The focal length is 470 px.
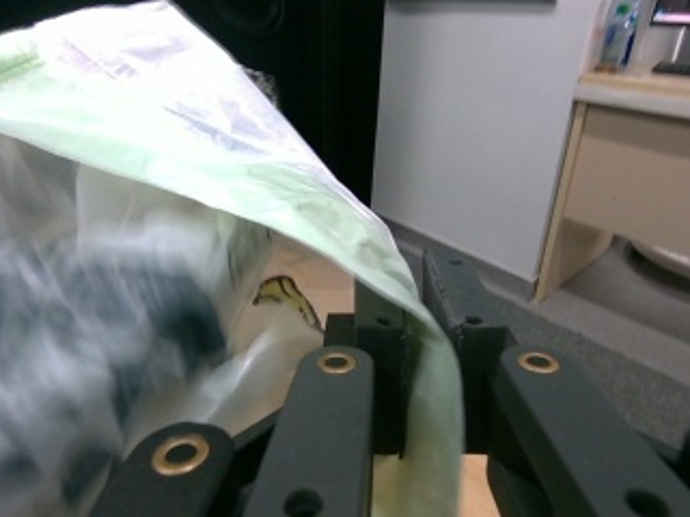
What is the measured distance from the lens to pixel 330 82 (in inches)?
58.78

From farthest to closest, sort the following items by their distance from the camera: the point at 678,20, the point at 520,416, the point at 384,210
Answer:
the point at 384,210
the point at 678,20
the point at 520,416

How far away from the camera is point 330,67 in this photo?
1468 millimetres

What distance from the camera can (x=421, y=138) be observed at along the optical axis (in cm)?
168.3

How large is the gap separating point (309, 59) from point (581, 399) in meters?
1.561

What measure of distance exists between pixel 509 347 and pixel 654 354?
1.531 meters

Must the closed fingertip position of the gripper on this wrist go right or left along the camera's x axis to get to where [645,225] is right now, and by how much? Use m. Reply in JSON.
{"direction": "right", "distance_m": 0.812}

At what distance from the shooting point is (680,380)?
47.91 inches

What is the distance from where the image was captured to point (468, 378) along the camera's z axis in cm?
7.9

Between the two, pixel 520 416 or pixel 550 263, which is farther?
pixel 550 263

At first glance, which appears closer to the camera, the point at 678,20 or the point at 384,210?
the point at 678,20

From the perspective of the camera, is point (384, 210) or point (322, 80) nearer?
point (322, 80)

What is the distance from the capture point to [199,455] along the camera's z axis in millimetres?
57

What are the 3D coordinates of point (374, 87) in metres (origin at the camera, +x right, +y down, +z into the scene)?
(0.094, -0.546, 1.485)

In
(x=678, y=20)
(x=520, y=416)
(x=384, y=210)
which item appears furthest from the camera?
(x=384, y=210)

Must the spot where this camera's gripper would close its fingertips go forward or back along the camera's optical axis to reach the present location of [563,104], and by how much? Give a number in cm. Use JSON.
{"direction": "forward", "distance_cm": 116.8}

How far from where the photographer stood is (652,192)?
1.199 metres

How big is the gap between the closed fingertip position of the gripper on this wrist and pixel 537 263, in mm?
1531

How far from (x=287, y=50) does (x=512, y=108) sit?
732 mm

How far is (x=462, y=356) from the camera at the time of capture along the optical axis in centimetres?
7.9

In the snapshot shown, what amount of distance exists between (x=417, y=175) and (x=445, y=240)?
0.876 feet

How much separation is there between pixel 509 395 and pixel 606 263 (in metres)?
1.946

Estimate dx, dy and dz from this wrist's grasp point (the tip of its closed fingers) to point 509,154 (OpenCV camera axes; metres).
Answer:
(0.506, -0.338, 1.337)

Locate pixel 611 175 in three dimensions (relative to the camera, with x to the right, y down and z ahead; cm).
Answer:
(74.3, -23.2, 126.5)

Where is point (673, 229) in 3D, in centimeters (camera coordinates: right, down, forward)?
(86.8, -7.7, 118.7)

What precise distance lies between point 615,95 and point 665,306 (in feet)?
2.505

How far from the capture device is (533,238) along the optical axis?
1.489 m
